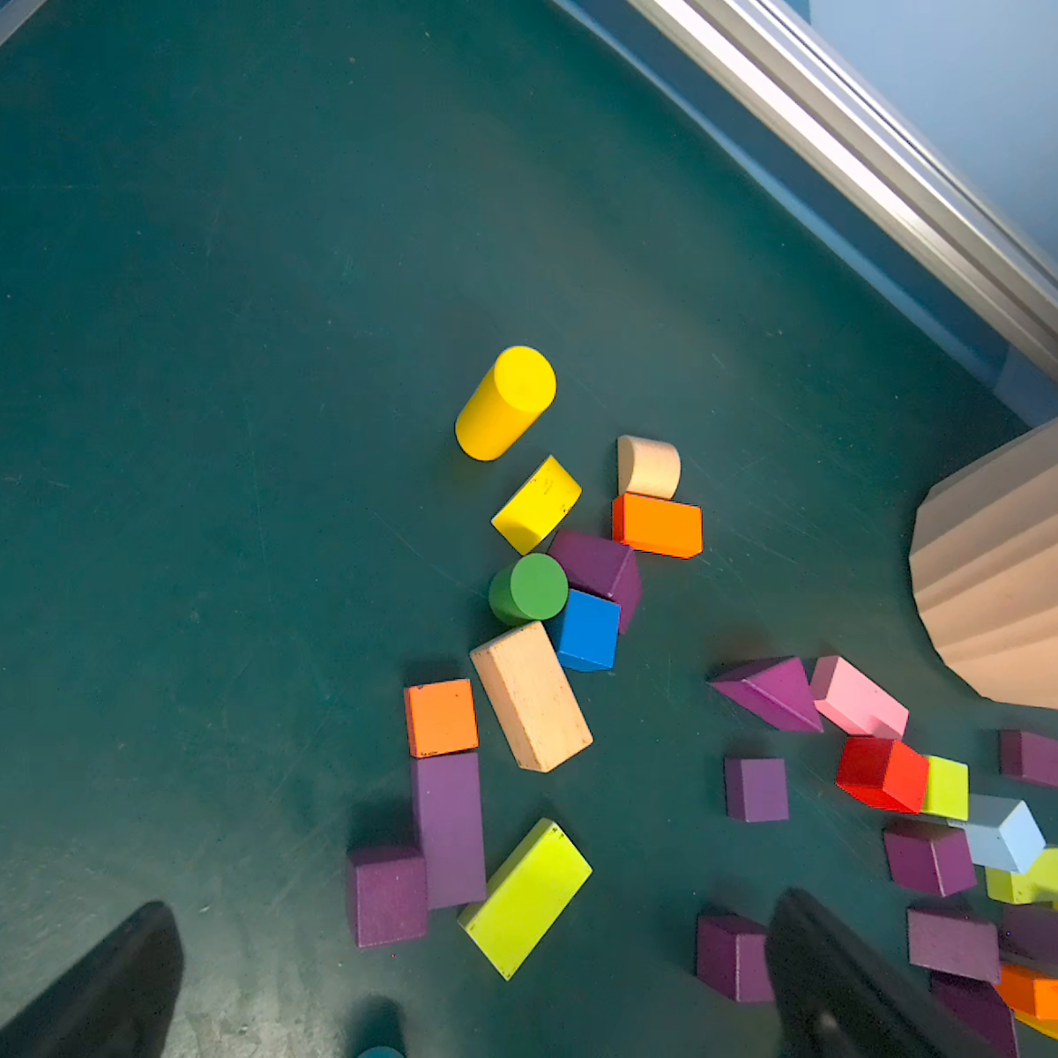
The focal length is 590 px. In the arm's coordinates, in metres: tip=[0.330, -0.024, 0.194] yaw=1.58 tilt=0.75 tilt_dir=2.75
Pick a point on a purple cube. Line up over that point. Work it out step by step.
Purple cube: at (387, 891)
Going straight down, the gripper lands at: (329, 783)
Gap right in the picture ≈ 0.021 m
Gap up in the picture ≈ -0.037 m
Picture right, in the arm's axes = (cos(yaw), sin(yaw)) = (cos(1.58), sin(1.58)) = (-0.009, 1.000)
Picture up, in the arm's axes = (-sin(yaw), cos(yaw)) = (-1.000, -0.009)
Move = gap right × picture right + gap up × picture up = 0.021 × (-0.009, 1.000) + (-0.037) × (-1.000, -0.009) = (0.037, 0.021) m
Target = tip + move = (0.330, -0.024) + (0.037, 0.021) = (0.367, -0.003) m
Length of the move = √(0.037² + 0.021²) = 0.043 m
Lined up to begin with (within 0.02 m)? 0.043 ≥ 0.02, so no
